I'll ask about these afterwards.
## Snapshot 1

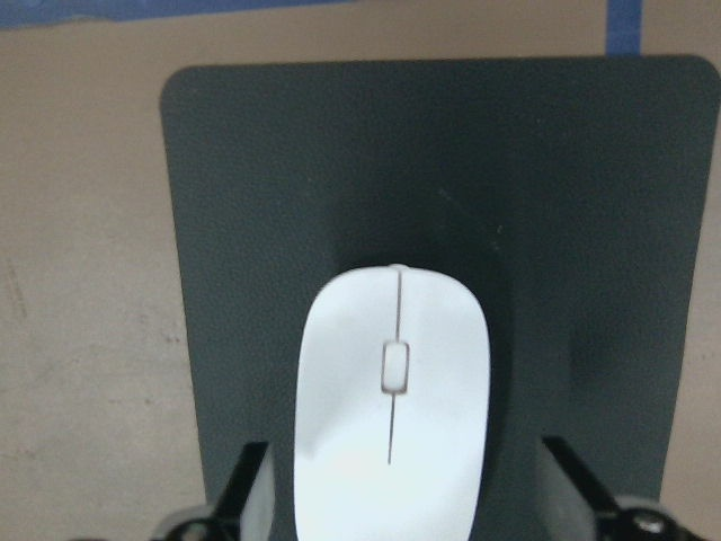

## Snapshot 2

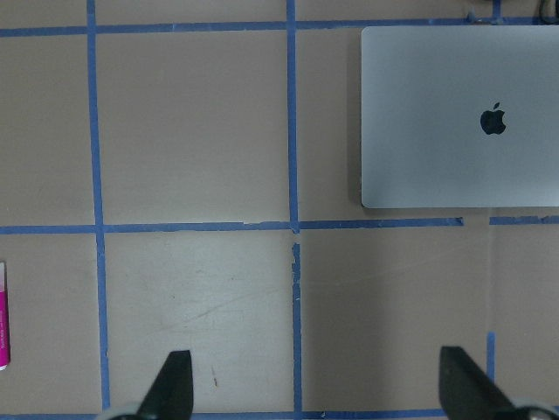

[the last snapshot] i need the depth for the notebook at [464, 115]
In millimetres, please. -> 479 millimeters.
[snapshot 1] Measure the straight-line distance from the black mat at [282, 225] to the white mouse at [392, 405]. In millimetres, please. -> 65 millimeters.
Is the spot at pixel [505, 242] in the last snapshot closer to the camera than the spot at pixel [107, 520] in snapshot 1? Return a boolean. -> False
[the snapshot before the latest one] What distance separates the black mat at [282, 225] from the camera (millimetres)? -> 165 millimeters.
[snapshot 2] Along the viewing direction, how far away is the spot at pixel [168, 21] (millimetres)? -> 486 millimeters.
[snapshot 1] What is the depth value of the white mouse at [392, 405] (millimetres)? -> 158 millimeters.
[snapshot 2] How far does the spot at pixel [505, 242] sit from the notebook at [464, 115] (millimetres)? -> 164 millimeters.
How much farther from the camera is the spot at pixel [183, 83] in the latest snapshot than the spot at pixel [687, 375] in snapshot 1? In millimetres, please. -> 314 millimeters.
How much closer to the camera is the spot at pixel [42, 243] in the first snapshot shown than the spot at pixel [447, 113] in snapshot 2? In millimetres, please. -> 312 millimeters.
